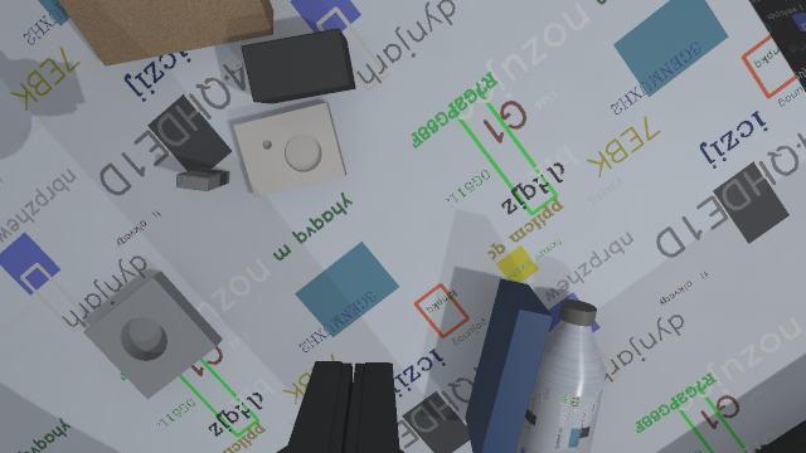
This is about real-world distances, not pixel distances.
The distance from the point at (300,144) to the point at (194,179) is 9.2 centimeters.
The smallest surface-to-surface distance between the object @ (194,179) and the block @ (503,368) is 25.9 centimeters.
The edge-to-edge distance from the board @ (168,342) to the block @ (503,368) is 24.2 centimeters.
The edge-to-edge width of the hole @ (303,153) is 3.2 centimeters.
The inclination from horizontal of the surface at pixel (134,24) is 43 deg.
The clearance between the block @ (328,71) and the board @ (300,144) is 0.7 centimeters.
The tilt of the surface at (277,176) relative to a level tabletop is 0 deg.
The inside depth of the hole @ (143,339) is 1.7 centimeters.
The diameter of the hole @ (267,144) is 0.8 centimeters.
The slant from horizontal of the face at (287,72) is 0 deg.
